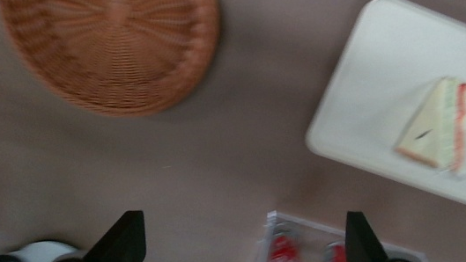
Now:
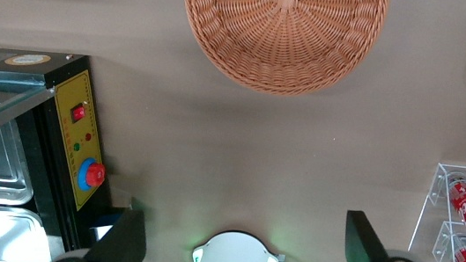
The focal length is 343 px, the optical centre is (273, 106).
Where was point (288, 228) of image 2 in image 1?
hidden
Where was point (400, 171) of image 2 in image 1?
[233, 212]
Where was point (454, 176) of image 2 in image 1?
[284, 227]
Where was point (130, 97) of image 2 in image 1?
out of view
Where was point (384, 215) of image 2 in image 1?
[215, 252]
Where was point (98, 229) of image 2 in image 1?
out of view
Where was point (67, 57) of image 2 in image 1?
out of view
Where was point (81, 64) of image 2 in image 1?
out of view
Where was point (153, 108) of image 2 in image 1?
out of view
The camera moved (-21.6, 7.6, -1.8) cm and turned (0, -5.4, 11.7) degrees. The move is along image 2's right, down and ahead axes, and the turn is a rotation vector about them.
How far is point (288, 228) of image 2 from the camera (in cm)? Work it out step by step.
Same point in image 1: hidden, so can't triangulate
Depth ≈ 71.7 cm
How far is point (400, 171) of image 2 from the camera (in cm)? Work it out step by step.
Same point in image 1: (233, 212)
Lens distortion: small
Corrected for the turn = (233, 212) rotated by (0, 5.4, -11.7) degrees = (287, 214)
Shift in x = 287 - 400 = -113 px
Pixels from centre = 287 - 273 = 14 px
Depth = (focal length × move right - pixels from centre × move ahead) / shift = (343 × (-21.6) - 14 × (-1.8)) / (-113) = (-7408.8 - (-25.2)) / (-113) = -7383.6 / (-113) = 65.3 cm
